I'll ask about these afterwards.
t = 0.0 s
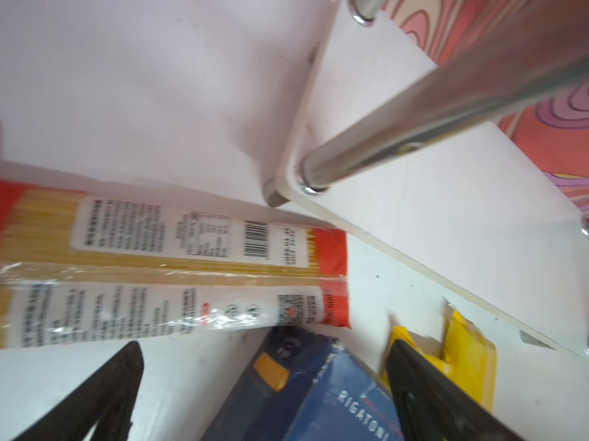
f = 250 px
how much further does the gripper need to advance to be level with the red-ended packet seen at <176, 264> 72 mm
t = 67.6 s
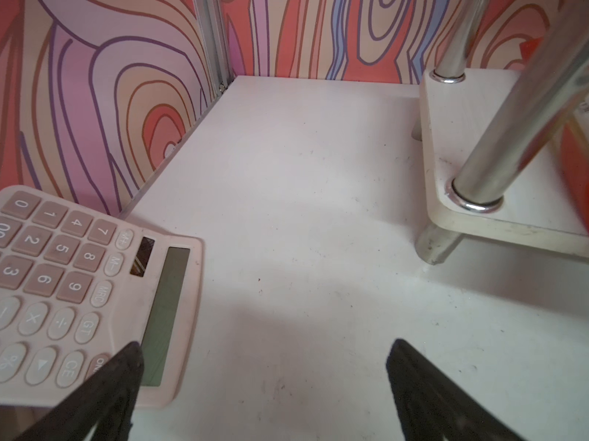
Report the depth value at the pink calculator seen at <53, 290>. 157 mm
